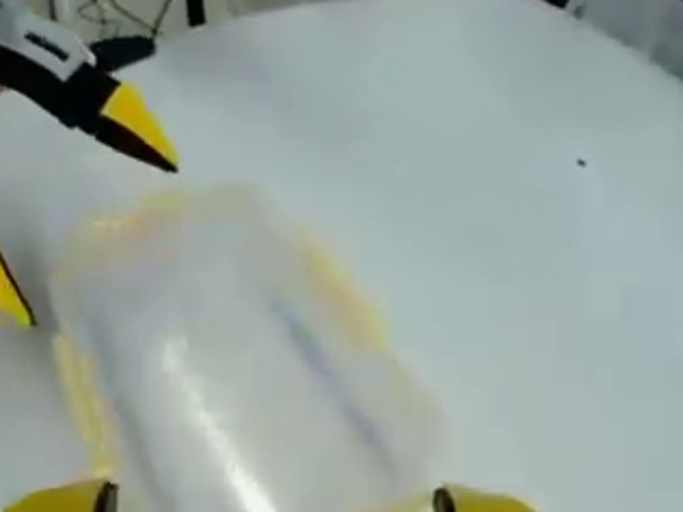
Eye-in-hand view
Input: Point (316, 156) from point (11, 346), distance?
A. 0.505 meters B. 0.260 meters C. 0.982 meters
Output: B
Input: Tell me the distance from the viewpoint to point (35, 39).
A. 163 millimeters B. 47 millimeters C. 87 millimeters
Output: A
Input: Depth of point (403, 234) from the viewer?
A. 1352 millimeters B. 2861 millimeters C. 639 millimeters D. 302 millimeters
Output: D
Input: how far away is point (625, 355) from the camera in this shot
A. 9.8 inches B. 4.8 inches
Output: A
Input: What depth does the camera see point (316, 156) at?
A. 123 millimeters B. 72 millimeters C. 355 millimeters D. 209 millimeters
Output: C
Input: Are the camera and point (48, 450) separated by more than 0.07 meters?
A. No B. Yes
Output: B
